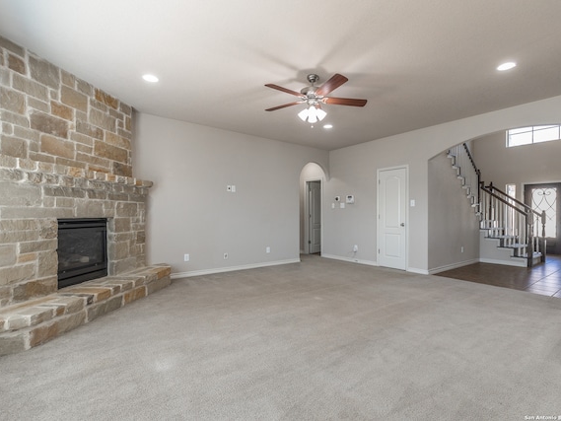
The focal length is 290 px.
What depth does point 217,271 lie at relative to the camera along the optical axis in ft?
18.6

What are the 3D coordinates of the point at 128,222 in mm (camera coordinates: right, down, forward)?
(-2235, 174, 4465)

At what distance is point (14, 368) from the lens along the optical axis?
2325mm

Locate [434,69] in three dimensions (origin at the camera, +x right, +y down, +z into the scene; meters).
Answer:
(1.72, -1.57, 3.20)

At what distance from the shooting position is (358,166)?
22.3 feet

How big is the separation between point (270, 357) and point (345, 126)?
4.23 meters

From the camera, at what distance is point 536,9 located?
2.22 metres

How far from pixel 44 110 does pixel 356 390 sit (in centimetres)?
404

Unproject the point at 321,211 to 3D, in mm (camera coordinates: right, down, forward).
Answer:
(1100, 24, 7703)

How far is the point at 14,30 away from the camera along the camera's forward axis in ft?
9.12

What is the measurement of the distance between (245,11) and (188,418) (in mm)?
2866

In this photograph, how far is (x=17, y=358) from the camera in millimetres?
2471

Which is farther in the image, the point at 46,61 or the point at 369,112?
the point at 369,112

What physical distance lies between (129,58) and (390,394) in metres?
3.83

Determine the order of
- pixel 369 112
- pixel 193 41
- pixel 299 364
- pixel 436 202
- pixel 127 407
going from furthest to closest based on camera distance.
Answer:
1. pixel 436 202
2. pixel 369 112
3. pixel 193 41
4. pixel 299 364
5. pixel 127 407

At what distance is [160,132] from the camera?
5072 millimetres

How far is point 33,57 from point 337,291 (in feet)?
14.9

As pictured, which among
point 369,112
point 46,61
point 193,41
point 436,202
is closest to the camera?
point 193,41

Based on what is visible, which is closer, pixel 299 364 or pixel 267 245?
pixel 299 364

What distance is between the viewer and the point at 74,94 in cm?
364

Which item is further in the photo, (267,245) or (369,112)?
(267,245)

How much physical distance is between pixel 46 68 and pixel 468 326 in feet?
17.2

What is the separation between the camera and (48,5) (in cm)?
239
